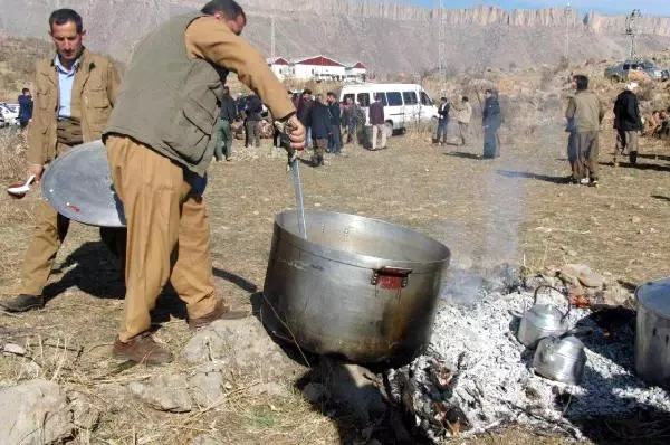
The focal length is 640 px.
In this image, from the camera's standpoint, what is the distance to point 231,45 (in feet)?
9.78

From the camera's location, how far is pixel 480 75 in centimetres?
5272

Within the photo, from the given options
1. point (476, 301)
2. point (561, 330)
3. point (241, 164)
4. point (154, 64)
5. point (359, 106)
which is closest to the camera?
point (154, 64)

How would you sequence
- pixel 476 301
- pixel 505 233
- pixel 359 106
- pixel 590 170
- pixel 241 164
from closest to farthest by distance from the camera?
pixel 476 301 < pixel 505 233 < pixel 590 170 < pixel 241 164 < pixel 359 106

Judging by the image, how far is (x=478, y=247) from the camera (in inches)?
254

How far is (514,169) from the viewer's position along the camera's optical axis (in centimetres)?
1352

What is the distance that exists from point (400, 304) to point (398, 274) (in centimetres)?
17

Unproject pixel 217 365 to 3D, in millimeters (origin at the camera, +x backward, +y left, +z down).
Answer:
(-3211, 591, 714)

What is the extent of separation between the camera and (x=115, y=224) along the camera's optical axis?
11.5 feet

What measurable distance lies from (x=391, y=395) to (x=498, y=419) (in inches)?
21.7

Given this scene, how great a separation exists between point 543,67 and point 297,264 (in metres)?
49.7

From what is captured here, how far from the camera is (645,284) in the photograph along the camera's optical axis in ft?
12.3

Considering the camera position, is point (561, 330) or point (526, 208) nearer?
point (561, 330)

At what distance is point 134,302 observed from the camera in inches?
125

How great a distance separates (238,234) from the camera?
6.52 meters

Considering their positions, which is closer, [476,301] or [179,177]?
[179,177]

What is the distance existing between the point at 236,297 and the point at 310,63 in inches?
2617

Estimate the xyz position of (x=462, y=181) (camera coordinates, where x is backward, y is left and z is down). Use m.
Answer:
(-11.52, -2.30, -0.73)

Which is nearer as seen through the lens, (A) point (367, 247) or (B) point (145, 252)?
(B) point (145, 252)

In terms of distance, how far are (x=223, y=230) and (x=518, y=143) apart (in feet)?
47.0

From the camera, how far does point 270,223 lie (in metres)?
7.25

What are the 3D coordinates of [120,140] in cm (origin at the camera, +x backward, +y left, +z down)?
(-306, 103, -39)

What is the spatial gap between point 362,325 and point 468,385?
2.85 ft
